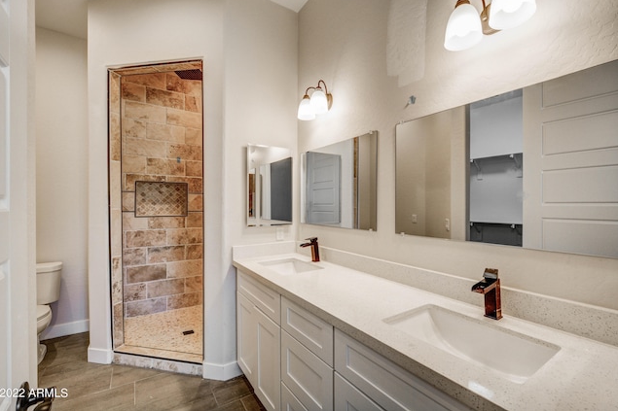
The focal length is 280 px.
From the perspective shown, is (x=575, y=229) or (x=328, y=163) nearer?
(x=575, y=229)

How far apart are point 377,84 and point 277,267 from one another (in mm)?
1423

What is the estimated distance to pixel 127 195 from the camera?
9.56 feet

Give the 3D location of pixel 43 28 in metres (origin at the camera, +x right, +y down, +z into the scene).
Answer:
(-2.45, -1.63, 2.55)

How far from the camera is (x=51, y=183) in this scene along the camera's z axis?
2610mm

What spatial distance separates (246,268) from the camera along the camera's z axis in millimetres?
1822

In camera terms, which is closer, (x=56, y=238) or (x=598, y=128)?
(x=598, y=128)

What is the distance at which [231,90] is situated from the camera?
2035 mm

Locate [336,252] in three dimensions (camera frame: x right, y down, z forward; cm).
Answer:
(19, 33, 194)

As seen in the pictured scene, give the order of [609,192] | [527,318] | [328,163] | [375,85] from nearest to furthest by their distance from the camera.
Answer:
1. [609,192]
2. [527,318]
3. [375,85]
4. [328,163]

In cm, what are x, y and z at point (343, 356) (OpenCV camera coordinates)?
(13, 55, 102)

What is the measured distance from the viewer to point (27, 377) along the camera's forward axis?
649 millimetres

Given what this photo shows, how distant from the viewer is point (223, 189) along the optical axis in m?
2.03

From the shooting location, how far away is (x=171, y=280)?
3169 mm

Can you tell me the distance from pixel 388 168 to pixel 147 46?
2051 millimetres

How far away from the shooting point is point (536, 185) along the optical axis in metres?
0.99

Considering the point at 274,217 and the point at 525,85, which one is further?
the point at 274,217

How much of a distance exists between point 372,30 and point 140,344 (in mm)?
3008

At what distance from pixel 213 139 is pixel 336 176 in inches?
37.3

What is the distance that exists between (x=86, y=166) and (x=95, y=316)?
1454mm

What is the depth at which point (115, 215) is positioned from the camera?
2.25 meters

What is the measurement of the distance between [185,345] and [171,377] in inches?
13.9

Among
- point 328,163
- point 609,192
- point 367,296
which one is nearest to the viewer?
point 609,192
